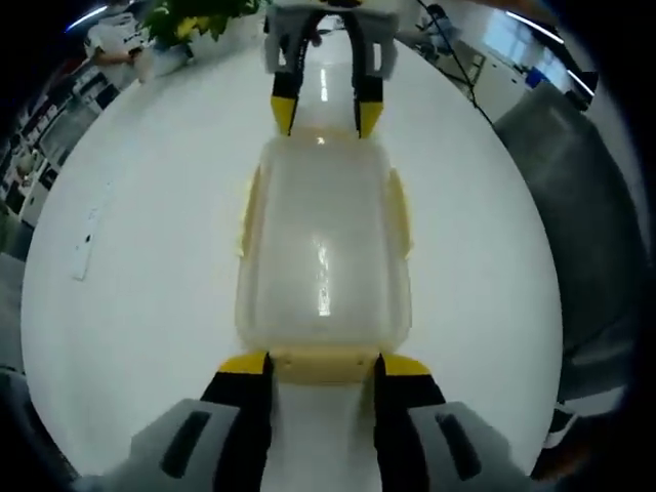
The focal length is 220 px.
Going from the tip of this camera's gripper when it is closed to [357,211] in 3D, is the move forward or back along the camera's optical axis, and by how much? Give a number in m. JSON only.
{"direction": "forward", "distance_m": 0.022}

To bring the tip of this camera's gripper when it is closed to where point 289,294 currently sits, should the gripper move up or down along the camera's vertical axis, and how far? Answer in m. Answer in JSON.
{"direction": "up", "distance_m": 0.026}

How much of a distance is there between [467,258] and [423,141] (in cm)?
13.7

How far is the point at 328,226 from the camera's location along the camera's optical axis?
14.2 cm

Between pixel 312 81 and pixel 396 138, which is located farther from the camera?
pixel 312 81

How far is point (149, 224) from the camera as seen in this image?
6.18 inches

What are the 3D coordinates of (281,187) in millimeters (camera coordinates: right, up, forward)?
(-32, 49, 152)

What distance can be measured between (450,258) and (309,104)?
23.2 cm

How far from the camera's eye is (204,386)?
0.371ft

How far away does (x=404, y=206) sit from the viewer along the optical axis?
152 millimetres

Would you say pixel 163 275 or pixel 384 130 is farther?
pixel 384 130

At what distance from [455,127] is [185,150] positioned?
13.63 inches

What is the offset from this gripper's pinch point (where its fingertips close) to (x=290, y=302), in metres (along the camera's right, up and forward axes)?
(-0.018, 0.021, 0.001)

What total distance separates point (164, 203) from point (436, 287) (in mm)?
251

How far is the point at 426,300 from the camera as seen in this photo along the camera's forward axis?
0.138 meters

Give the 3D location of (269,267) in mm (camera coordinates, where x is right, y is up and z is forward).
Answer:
(-35, -8, 132)

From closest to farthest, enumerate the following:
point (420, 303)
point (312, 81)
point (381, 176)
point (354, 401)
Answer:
point (354, 401)
point (420, 303)
point (381, 176)
point (312, 81)

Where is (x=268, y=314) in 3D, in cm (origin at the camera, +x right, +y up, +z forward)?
(-3.4, -3.6, 12.3)

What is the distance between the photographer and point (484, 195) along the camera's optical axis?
0.576 ft

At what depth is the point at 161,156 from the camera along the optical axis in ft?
0.631

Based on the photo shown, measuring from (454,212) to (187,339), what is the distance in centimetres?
24.0

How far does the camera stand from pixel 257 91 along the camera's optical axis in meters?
0.237

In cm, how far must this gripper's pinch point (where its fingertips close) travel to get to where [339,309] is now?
2.1

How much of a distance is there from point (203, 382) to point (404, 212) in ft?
0.626

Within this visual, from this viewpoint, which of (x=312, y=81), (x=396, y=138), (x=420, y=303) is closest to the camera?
(x=420, y=303)

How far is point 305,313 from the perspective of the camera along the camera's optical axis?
0.123 m

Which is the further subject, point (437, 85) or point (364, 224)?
point (437, 85)
